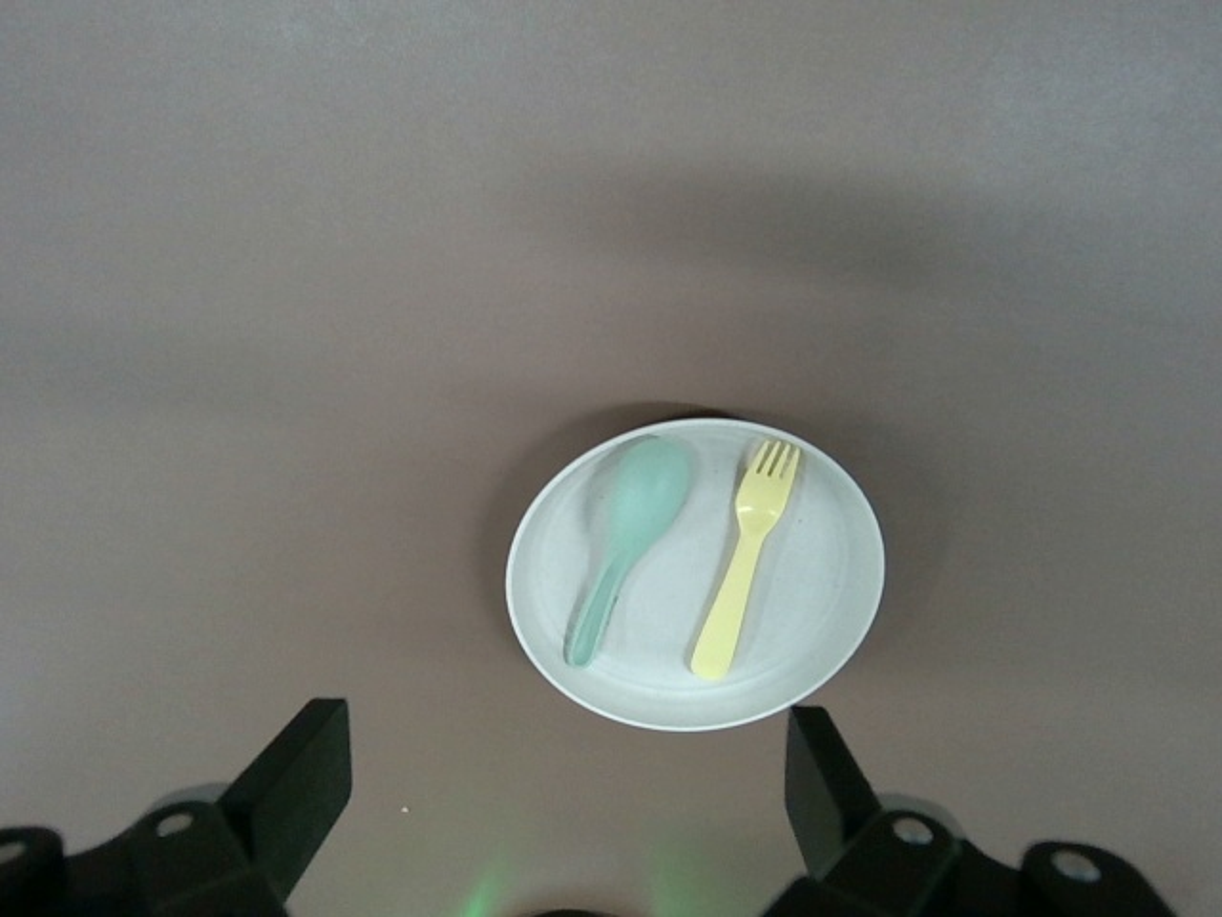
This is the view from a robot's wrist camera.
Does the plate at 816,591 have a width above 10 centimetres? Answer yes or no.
Yes
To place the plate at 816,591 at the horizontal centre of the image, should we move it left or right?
Left
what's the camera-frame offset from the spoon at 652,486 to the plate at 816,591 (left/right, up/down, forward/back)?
Right by 9.5 centimetres, down by 6.1 centimetres, forward by 5.3 centimetres
